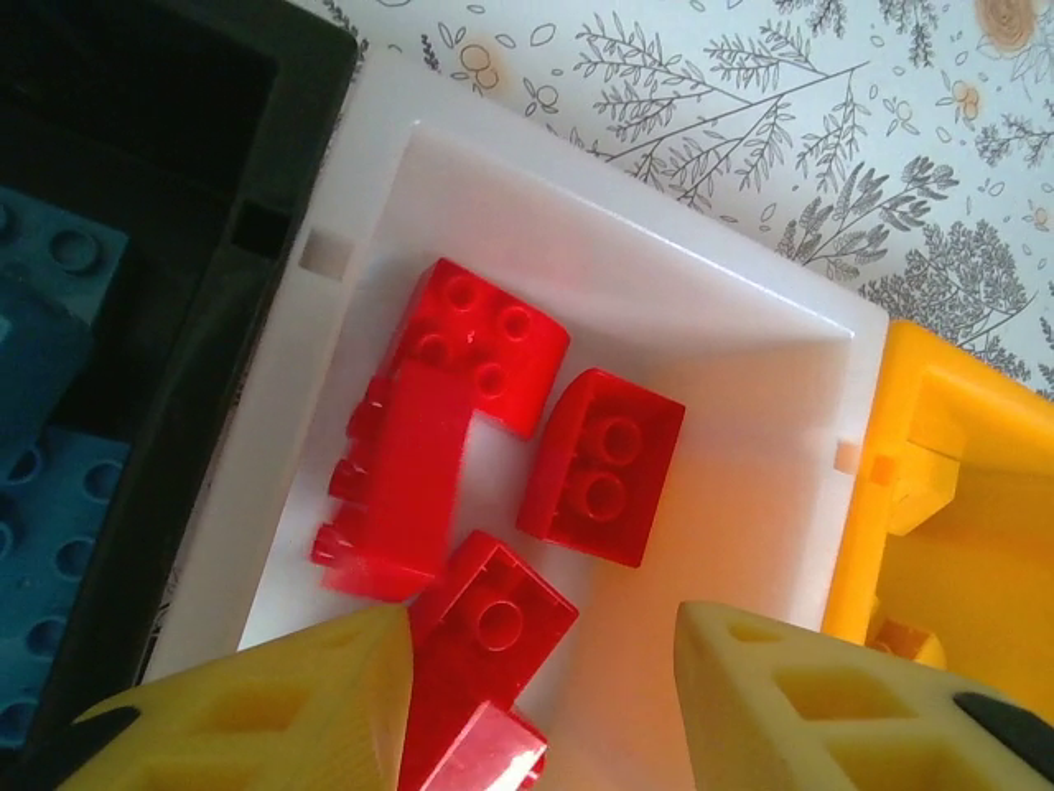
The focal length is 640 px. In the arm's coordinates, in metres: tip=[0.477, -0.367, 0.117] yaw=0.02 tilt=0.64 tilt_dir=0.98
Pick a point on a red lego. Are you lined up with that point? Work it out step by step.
Red lego: pixel (595, 486)
Spot straight below the gripper: (438, 559)
Error right in the image ≈ 0.045 m
Error up in the image ≈ 0.014 m
Image right, in the arm's axes = (cos(yaw), sin(yaw)) = (cos(0.02), sin(0.02)) = (1.000, 0.020)
Image up, in the arm's axes = (-sin(yaw), cos(yaw)) = (-0.020, 1.000)
Move = error right × image right + error up × image up = 0.045 × (1.000, 0.020) + 0.014 × (-0.020, 1.000) = (0.045, 0.015) m
Goal = tip + move = (0.477, -0.367) + (0.045, 0.015) = (0.522, -0.352) m
Distance to move = √(0.045² + 0.015²) = 0.047 m
Lined up (within 0.02 m)? 0.047 ≥ 0.02, so no
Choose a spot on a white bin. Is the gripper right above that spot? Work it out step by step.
White bin: pixel (667, 300)
Spot straight below the gripper: (438, 559)
Error right in the image ≈ 0.046 m
Error up in the image ≈ 0.059 m
Image right, in the arm's axes = (cos(yaw), sin(yaw)) = (cos(0.02), sin(0.02)) = (1.000, 0.020)
Image up, in the arm's axes = (-sin(yaw), cos(yaw)) = (-0.020, 1.000)
Move = error right × image right + error up × image up = 0.046 × (1.000, 0.020) + 0.059 × (-0.020, 1.000) = (0.045, 0.060) m
Goal = tip + move = (0.477, -0.367) + (0.045, 0.060) = (0.522, -0.307) m
Distance to move = √(0.045² + 0.060²) = 0.075 m
Lined up (within 0.02 m)? 0.075 ≥ 0.02, so no
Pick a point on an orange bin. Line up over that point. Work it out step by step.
Orange bin: pixel (946, 561)
Spot straight below the gripper: (438, 559)
Error right in the image ≈ 0.184 m
Error up in the image ≈ -0.018 m
Image right, in the arm's axes = (cos(yaw), sin(yaw)) = (cos(0.02), sin(0.02)) = (1.000, 0.020)
Image up, in the arm's axes = (-sin(yaw), cos(yaw)) = (-0.020, 1.000)
Move = error right × image right + error up × image up = 0.184 × (1.000, 0.020) + (-0.018) × (-0.020, 1.000) = (0.184, -0.014) m
Goal = tip + move = (0.477, -0.367) + (0.184, -0.014) = (0.661, -0.381) m
Distance to move = √(0.184² + (-0.014)²) = 0.185 m
Lined up before moving (within 0.02 m)? 0.185 ≥ 0.02, so no
